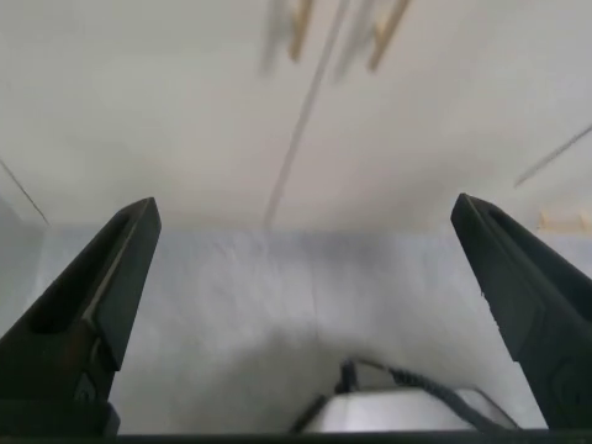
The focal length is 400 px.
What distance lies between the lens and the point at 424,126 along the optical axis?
0.531m

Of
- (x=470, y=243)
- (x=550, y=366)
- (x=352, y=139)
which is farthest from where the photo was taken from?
(x=352, y=139)

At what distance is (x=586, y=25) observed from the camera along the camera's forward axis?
409 mm

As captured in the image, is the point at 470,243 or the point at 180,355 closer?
the point at 470,243

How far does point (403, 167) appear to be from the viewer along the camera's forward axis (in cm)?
61.8

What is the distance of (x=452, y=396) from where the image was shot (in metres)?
0.602

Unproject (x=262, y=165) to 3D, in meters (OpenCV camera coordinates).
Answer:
(-0.050, -0.080, 0.571)

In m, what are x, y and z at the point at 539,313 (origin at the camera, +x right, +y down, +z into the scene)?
(0.056, 0.021, 0.095)

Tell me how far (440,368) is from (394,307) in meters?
0.157

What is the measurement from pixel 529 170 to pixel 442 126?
0.235 m

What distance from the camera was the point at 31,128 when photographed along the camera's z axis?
0.456 metres

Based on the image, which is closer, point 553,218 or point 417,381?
point 417,381

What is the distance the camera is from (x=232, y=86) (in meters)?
0.432

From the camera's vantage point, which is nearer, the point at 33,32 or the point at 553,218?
the point at 33,32

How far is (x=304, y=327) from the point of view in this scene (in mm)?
822

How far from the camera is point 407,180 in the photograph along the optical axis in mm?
660

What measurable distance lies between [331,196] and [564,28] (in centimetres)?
37.3

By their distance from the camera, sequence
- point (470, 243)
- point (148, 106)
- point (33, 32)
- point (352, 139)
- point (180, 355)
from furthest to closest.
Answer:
point (180, 355) → point (352, 139) → point (148, 106) → point (33, 32) → point (470, 243)

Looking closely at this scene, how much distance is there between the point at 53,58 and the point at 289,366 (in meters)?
0.640

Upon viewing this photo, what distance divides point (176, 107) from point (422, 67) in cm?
27.2

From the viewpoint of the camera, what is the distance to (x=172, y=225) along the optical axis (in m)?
0.713

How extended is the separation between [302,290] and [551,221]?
21.71 inches

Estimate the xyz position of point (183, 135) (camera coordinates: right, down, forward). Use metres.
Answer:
(-0.142, -0.108, 0.495)
